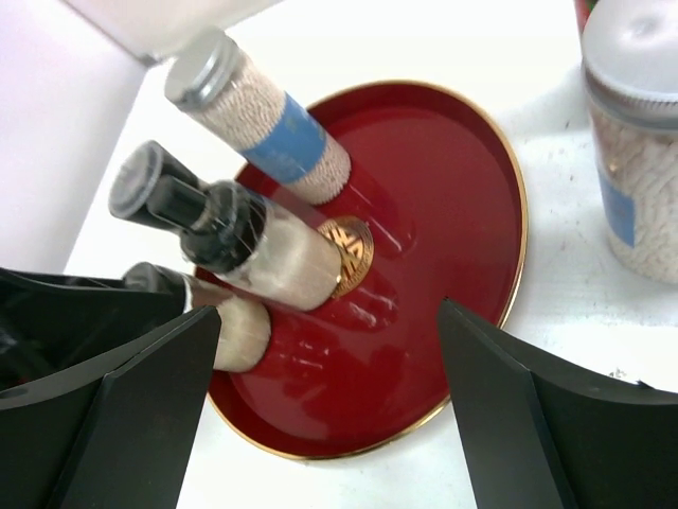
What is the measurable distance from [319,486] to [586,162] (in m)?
0.27

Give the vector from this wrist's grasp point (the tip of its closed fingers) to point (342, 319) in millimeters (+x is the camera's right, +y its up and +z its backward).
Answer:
(6, -27, -166)

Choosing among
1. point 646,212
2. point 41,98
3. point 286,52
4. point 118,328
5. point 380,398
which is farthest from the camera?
point 41,98

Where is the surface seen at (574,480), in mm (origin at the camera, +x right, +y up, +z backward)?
(36, -35, -64)

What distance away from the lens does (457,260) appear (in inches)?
11.00

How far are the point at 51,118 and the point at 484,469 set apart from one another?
834mm

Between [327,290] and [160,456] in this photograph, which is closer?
[160,456]

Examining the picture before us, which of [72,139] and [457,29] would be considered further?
[72,139]

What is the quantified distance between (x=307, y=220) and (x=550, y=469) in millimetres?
319

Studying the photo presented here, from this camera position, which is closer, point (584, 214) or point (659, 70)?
point (659, 70)

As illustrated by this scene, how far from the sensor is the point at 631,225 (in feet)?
0.57

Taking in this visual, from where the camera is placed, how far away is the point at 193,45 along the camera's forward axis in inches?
10.88

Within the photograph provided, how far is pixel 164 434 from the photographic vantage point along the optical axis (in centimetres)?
10.3

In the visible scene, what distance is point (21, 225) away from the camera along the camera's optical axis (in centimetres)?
65.7

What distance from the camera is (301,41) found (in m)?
0.49

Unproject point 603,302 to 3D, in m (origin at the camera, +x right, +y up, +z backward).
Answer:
(0.144, -0.024, -0.226)

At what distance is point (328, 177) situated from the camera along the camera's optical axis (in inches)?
13.60

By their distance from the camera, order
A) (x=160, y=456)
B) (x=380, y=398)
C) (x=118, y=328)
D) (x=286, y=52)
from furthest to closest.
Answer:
(x=286, y=52), (x=380, y=398), (x=118, y=328), (x=160, y=456)

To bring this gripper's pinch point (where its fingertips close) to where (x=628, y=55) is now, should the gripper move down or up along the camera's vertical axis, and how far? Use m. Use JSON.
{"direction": "up", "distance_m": 0.075}

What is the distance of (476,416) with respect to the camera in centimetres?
10.7

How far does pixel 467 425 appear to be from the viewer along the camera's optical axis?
0.11 meters

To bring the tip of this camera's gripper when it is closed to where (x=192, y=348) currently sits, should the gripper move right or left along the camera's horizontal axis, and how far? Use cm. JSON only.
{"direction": "left", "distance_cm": 3.9}

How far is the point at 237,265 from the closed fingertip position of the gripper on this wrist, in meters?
0.13

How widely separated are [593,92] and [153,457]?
0.16 meters

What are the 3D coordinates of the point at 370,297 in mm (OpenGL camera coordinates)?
(22, -29, -308)

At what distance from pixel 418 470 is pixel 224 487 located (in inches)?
6.58

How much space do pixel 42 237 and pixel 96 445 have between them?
2.475 feet
